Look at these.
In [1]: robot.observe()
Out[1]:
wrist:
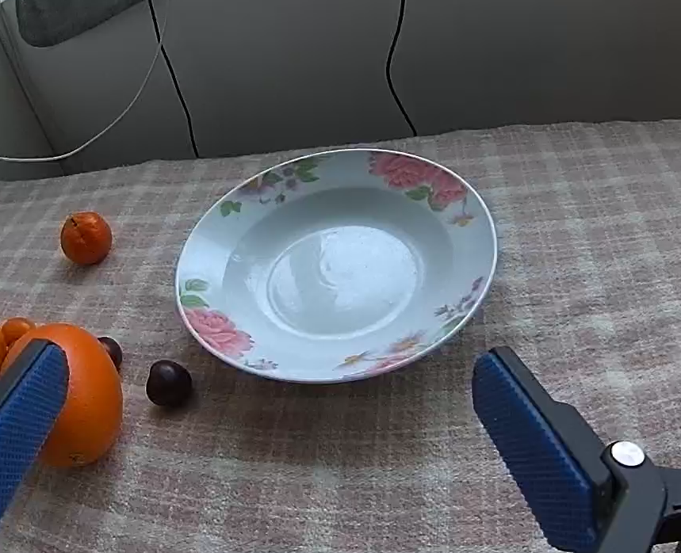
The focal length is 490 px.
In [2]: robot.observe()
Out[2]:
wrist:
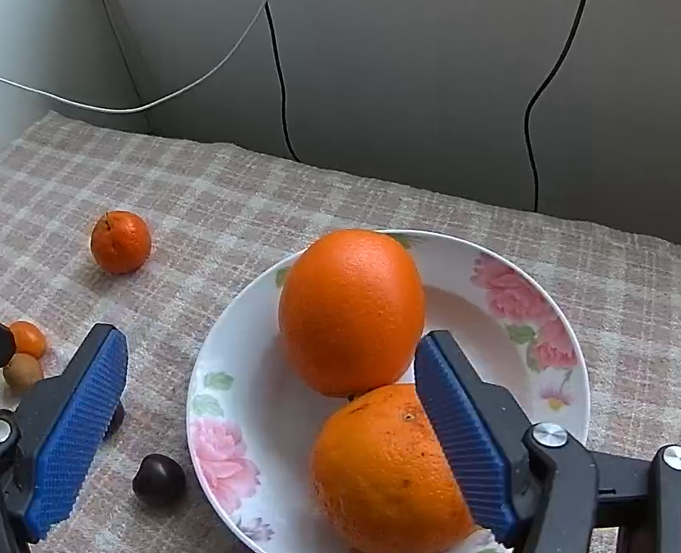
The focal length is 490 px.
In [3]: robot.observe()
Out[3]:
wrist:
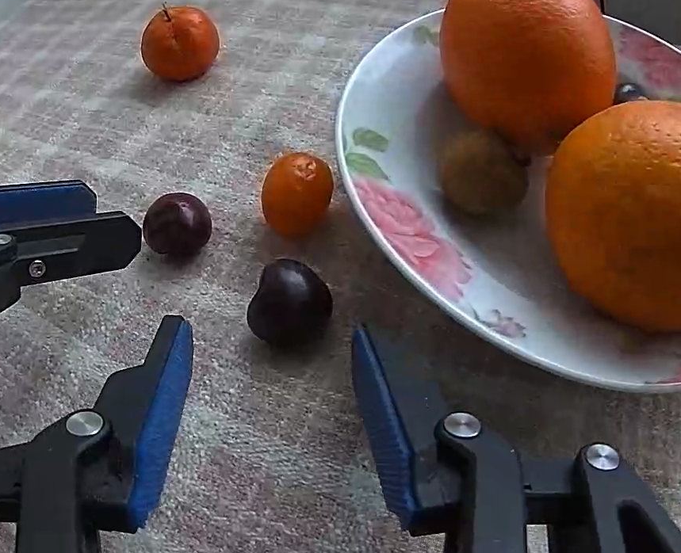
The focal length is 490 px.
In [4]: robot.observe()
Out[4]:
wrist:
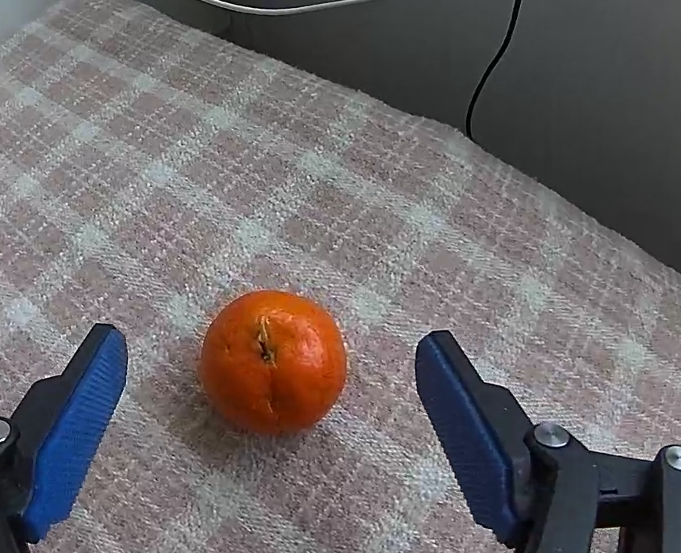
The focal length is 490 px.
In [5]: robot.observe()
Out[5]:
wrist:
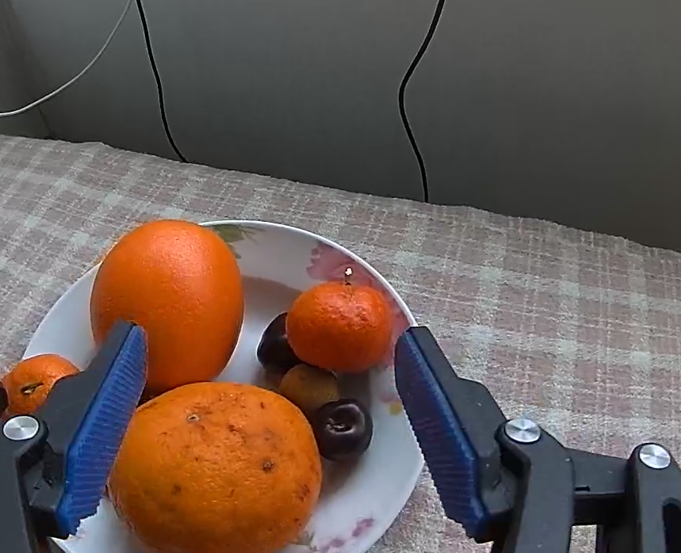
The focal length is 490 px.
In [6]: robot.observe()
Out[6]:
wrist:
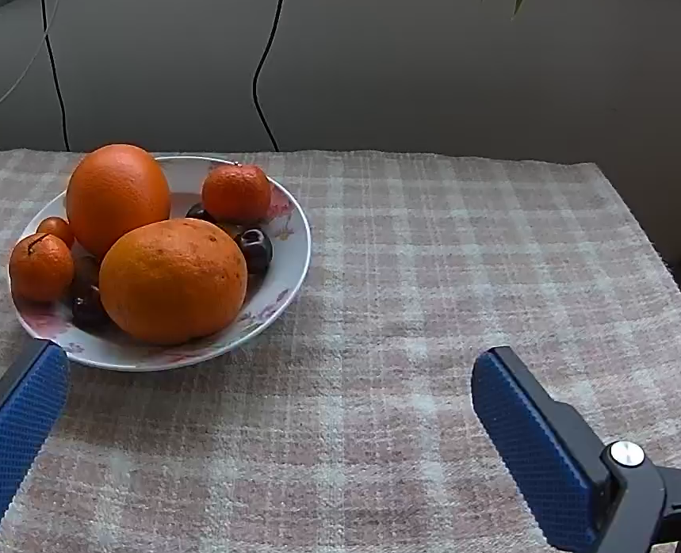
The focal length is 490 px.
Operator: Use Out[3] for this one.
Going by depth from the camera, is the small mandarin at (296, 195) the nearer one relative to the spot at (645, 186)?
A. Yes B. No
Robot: B
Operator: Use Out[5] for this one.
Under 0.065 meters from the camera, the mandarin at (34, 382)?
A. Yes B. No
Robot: B
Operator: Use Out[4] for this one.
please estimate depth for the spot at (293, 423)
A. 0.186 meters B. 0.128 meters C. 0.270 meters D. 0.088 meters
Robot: B
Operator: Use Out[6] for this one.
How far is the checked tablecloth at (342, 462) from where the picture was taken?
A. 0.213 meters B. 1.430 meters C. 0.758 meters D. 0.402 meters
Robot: A
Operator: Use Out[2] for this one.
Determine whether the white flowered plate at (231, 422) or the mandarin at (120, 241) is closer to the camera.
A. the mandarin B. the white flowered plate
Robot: B
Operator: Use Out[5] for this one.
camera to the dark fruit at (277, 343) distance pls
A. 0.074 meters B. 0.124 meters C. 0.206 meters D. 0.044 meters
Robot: C
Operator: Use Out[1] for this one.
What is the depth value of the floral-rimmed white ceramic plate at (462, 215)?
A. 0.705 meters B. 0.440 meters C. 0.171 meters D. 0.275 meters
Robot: D
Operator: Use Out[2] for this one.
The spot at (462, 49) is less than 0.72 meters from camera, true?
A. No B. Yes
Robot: B
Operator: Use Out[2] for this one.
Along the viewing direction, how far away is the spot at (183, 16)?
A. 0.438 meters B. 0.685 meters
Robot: A
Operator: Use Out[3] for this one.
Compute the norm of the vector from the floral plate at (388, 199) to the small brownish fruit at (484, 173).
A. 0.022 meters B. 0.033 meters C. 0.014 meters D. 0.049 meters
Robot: B
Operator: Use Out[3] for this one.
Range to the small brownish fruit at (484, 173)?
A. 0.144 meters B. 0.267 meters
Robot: A
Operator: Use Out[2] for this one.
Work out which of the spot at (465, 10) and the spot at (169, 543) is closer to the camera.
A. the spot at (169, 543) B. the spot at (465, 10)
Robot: A
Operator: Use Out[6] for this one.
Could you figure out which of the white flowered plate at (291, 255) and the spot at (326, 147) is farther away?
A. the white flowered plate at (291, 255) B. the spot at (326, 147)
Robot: B
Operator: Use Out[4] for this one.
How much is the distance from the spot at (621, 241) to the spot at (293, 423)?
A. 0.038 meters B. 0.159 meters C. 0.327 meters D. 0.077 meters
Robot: B
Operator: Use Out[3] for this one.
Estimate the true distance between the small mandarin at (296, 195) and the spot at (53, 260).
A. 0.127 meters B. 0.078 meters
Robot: B
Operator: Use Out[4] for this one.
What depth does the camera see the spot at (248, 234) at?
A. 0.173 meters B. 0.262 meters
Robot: A
